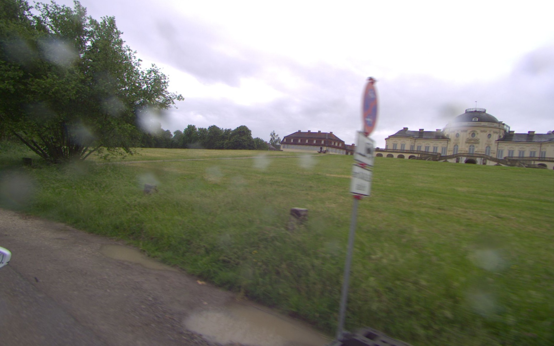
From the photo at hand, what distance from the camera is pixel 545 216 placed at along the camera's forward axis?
8.39m

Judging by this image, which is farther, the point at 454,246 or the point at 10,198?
the point at 10,198

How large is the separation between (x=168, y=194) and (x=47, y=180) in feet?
17.4

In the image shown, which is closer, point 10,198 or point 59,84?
point 10,198

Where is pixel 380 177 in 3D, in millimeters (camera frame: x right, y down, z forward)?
(6028, -164, 16736)

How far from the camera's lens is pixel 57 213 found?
7.46 metres

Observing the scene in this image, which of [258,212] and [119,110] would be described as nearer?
[258,212]

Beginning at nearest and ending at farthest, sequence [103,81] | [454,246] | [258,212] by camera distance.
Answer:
1. [454,246]
2. [258,212]
3. [103,81]

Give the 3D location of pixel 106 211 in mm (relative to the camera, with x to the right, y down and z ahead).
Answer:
(-4410, 764, 7329)

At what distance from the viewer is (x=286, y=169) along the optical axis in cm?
1916

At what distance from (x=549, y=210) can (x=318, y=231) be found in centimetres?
890

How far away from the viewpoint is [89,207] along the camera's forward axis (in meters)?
7.17

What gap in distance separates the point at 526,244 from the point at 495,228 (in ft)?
3.40

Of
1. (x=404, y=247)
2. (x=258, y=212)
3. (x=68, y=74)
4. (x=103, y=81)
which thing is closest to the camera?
(x=404, y=247)

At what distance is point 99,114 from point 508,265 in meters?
13.2

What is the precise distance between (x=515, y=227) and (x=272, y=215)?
618cm

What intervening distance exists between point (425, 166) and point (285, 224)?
29.0 meters

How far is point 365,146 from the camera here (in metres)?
3.28

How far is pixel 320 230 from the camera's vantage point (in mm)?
5348

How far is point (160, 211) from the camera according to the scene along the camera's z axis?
690 cm

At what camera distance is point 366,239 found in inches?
206

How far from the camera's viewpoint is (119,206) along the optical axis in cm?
708

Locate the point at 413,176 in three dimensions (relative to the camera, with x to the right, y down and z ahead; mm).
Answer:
(9317, -286, 19582)
